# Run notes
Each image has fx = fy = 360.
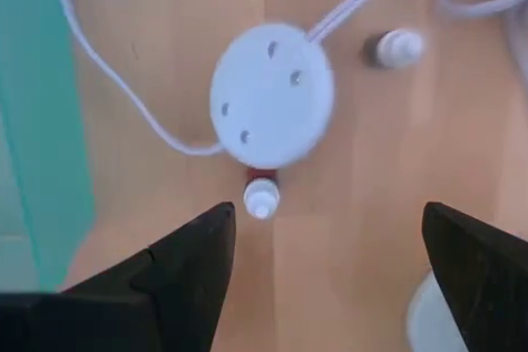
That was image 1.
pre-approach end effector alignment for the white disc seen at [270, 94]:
left 19 millimetres; up 27 millimetres
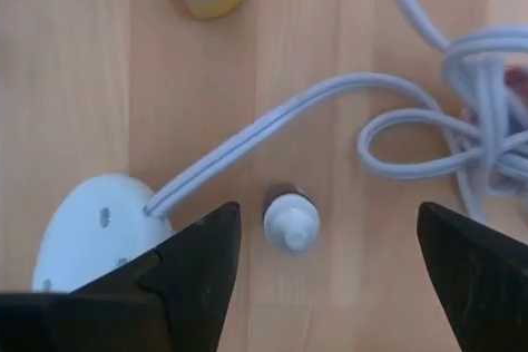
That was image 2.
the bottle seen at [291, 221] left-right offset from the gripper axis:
left 10 millimetres
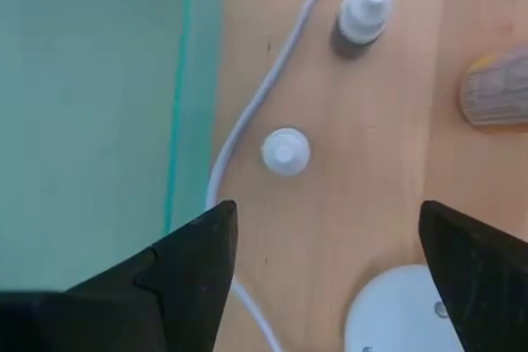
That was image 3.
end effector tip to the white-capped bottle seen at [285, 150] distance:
31 millimetres
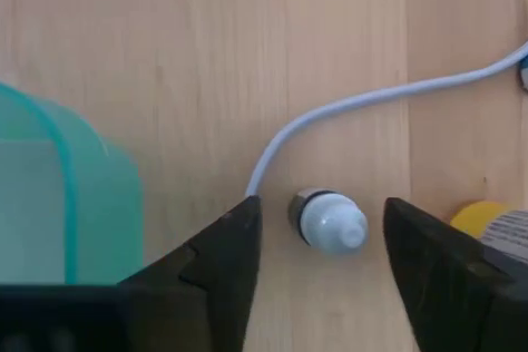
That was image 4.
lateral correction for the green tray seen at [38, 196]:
left
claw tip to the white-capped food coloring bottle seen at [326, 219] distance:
12 millimetres
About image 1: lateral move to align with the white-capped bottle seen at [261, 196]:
left 25 millimetres
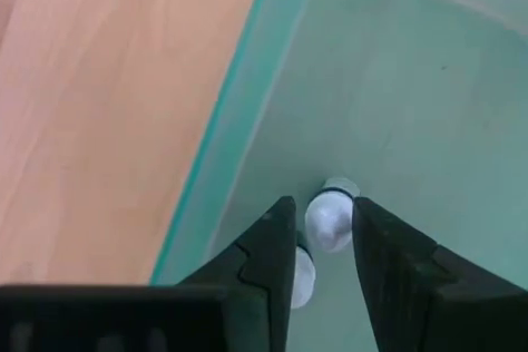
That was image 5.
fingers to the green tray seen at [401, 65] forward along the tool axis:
61 millimetres
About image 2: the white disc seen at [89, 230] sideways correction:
left 75 millimetres
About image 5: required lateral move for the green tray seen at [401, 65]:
right
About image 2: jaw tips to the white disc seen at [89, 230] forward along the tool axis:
6 millimetres
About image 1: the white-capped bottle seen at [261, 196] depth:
178 millimetres
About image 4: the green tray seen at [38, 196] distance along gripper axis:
17 millimetres
